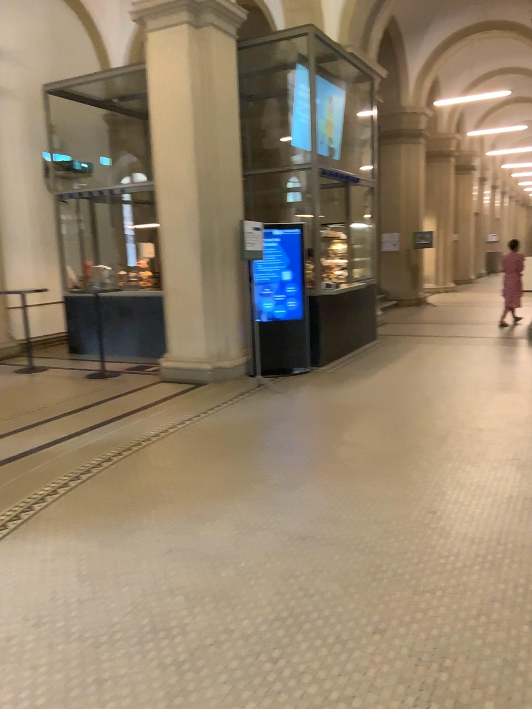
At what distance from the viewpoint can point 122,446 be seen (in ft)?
15.2

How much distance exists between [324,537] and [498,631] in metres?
1.01

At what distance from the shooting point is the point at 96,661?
7.20 feet

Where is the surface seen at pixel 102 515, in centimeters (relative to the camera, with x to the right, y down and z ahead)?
(-96, 95, 343)

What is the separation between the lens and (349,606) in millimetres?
2473

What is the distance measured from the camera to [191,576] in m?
2.75

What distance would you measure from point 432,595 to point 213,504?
1444 millimetres

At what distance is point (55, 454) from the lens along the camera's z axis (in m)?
4.46

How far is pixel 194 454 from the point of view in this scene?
4406 millimetres

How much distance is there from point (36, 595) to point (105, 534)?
22.7 inches

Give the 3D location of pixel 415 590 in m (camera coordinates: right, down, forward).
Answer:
(0.65, 1.04, 2.57)

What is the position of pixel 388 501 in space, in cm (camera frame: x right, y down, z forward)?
(71, 88, 348)

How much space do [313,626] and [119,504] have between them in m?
1.63

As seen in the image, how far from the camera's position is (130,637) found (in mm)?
2330

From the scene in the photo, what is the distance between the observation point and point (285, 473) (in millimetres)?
3973

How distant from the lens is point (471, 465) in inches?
156
